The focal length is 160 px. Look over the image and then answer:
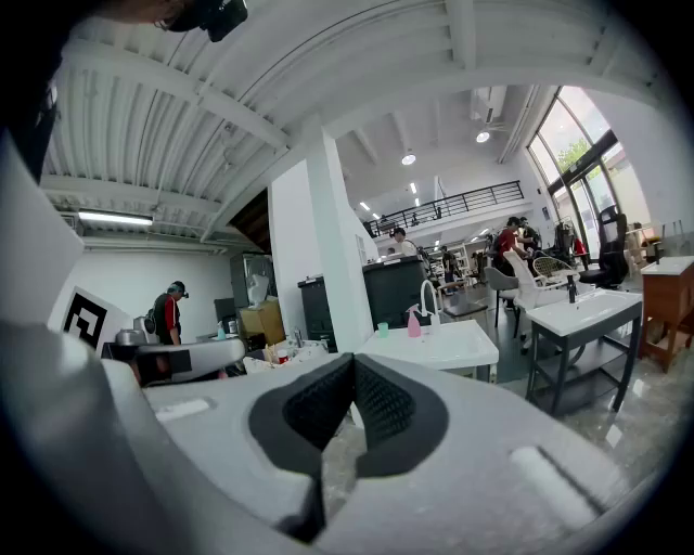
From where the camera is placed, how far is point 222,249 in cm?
329.1

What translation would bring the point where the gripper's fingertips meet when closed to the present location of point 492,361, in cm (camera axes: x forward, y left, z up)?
(40.1, -60.8, -31.0)

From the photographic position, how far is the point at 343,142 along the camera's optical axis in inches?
191.94

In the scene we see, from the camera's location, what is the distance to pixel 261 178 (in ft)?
5.699

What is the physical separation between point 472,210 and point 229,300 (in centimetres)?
812.8

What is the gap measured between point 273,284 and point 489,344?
2828mm

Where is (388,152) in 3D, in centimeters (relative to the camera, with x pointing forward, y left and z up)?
(536.2, -151.4, 473.0)

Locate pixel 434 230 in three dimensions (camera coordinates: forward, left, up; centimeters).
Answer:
(568.1, -320.6, 168.9)

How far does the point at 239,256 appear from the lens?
2324 mm

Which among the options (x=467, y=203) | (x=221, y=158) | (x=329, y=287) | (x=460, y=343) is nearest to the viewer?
(x=460, y=343)

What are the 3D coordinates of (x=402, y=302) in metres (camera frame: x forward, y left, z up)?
(1.273, -0.430, -0.226)

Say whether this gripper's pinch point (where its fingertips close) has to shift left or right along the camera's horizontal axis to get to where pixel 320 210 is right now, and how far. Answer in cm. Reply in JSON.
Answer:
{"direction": "left", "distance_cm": 21.5}

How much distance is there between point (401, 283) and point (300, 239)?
1443 millimetres

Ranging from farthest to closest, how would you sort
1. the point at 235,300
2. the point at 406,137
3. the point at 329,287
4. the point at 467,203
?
1. the point at 467,203
2. the point at 406,137
3. the point at 235,300
4. the point at 329,287

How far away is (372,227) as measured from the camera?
705.9 centimetres

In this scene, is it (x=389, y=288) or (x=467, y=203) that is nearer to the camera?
(x=389, y=288)

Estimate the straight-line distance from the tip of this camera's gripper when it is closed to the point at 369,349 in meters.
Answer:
0.934

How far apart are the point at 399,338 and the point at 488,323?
3.913ft

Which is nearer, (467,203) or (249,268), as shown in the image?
(249,268)

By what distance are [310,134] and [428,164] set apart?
610.7 cm

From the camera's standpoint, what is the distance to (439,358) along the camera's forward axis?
0.656 meters

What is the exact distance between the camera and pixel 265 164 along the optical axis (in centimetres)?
157.6

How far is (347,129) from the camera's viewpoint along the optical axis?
128.3 cm

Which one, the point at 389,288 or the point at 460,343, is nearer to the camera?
the point at 460,343

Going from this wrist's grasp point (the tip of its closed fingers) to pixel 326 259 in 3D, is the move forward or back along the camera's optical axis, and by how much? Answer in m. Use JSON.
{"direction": "forward", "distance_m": 1.073}

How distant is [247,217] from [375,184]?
5.369 metres

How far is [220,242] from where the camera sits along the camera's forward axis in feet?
9.775
